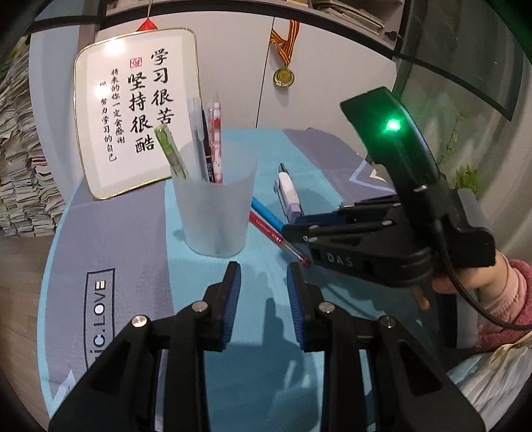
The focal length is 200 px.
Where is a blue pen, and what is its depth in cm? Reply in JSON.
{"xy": [265, 213], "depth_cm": 24.3}
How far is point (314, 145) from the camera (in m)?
0.42
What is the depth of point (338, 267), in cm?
11.7
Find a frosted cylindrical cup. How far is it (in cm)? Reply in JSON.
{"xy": [213, 210], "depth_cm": 15.1}
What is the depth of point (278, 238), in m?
0.23
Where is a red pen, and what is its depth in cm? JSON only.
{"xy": [270, 233], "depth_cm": 22.8}
